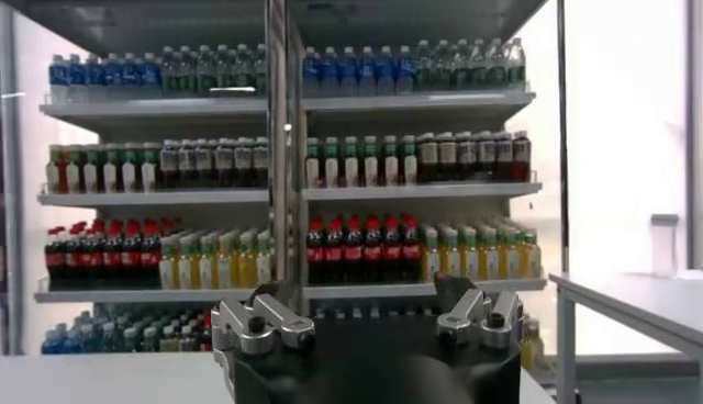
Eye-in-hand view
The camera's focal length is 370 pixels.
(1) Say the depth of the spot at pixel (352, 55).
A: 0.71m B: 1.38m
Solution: B
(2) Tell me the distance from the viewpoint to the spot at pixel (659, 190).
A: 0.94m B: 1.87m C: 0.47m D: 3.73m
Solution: B
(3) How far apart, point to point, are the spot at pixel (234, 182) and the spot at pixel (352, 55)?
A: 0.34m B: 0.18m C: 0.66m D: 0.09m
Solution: C
